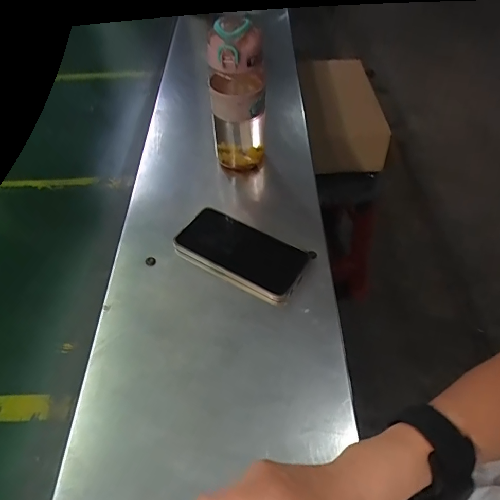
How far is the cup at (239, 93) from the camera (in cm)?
55.5
